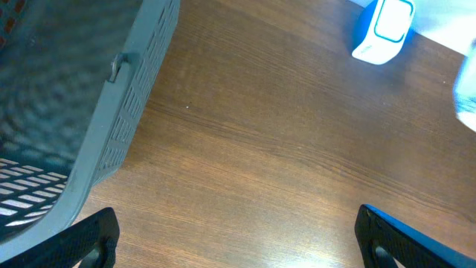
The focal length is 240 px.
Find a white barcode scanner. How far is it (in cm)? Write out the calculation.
Location: (385, 18)
Opposite edges: (359, 20), (406, 36)
Span in pixels = √((406 - 359)² + (36 - 20)²) = 50 px
Real span ≈ 10.7 cm
Depth = focal length · real span / span in pixels = 240 · 10.7 / 50 = 51.4 cm
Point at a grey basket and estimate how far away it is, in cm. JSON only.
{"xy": [70, 119], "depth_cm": 42.5}
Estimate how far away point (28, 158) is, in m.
0.404
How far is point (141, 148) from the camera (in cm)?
45.0
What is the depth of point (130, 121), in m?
0.348
